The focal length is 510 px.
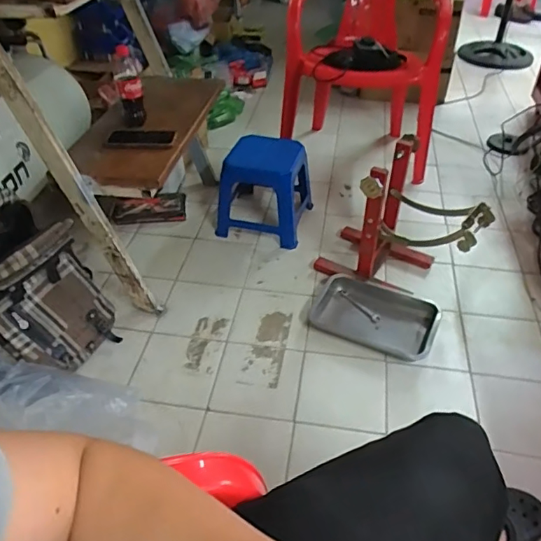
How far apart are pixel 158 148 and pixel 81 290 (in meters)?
0.377

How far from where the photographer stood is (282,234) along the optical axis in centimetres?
151.6

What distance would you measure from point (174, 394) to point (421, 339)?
0.608 meters

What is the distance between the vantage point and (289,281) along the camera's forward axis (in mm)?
1417

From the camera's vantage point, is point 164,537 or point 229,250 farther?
point 229,250

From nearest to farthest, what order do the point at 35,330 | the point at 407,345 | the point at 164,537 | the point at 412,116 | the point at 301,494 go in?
the point at 164,537 < the point at 301,494 < the point at 35,330 < the point at 407,345 < the point at 412,116

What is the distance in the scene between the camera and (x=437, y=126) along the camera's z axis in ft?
6.581

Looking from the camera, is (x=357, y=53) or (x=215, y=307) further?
(x=357, y=53)

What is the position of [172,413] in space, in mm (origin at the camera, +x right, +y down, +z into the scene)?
(-213, 312, 1116)

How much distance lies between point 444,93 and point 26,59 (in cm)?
161.9

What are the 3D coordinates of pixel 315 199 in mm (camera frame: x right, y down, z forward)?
(158, -252, 1770)

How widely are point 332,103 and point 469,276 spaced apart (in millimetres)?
1044

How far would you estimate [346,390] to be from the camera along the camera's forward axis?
114.5 centimetres

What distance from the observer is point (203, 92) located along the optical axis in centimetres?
123.7

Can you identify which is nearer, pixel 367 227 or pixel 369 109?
pixel 367 227

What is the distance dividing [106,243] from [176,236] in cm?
40.7

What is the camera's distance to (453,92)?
2246 millimetres

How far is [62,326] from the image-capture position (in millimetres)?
1140

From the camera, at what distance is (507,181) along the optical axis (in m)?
1.729

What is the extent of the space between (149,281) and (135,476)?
3.597 ft

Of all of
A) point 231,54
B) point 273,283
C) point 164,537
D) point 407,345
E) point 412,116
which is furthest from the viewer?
point 231,54

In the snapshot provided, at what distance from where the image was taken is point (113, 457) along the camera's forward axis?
0.358 m

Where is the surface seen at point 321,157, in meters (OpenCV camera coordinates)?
(0.191, -0.421, 1.870)
